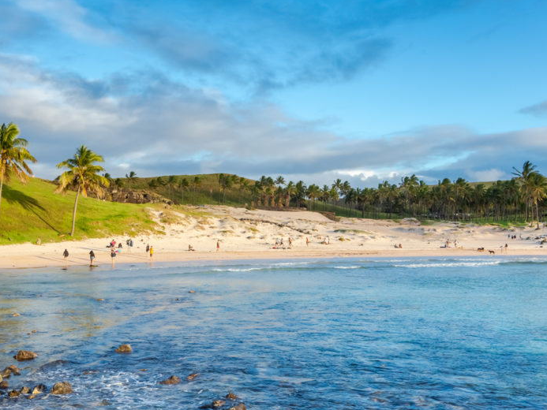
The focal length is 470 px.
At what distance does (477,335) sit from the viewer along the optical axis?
2181 centimetres

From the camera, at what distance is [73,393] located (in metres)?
13.4

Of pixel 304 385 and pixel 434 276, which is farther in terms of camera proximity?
pixel 434 276

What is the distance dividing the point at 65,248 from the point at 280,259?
102ft

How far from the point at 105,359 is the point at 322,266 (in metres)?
45.7

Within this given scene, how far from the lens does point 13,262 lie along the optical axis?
175 feet

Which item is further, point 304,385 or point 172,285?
point 172,285

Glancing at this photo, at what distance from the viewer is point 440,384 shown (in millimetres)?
14545

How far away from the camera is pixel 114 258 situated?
59.9 metres

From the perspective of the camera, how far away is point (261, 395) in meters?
13.6

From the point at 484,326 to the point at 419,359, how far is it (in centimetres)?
851

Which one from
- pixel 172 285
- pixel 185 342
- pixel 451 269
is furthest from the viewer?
pixel 451 269

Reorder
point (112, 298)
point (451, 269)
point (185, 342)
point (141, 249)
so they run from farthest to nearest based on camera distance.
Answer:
point (141, 249)
point (451, 269)
point (112, 298)
point (185, 342)

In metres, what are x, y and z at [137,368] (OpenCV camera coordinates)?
(-4.74, 5.74, 16.13)

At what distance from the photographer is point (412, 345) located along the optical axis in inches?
770

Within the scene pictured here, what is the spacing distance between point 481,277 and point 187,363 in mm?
41187

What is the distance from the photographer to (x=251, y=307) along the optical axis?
2908cm

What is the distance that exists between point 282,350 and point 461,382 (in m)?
6.88

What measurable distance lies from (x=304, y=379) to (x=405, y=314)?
14.1 m

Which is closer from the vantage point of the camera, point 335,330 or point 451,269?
point 335,330

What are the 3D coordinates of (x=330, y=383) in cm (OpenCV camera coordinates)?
(181, 571, 1466)

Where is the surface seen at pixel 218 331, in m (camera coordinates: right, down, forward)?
(-2.64, 6.09, 22.14)

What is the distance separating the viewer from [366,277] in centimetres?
4919
